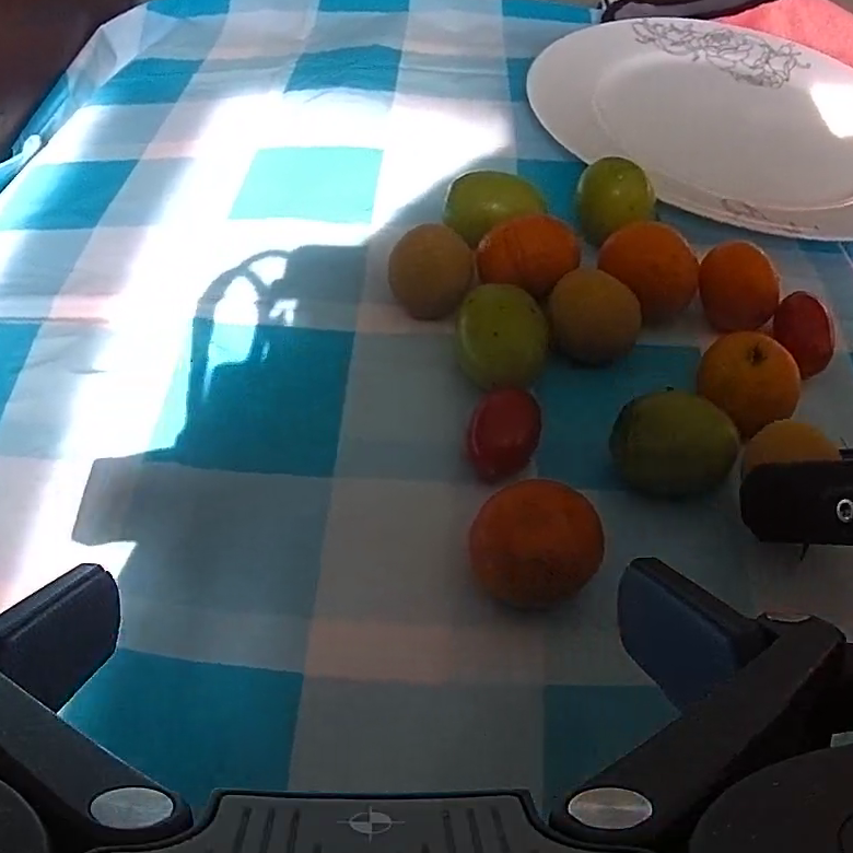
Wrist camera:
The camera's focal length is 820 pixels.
If I poke the white plate located at (721, 114) on its left side, will it slide toward the centre of the photo?
no
If this photo were mirrored left to right, would the white plate located at (721, 114) end up on the left half?
yes
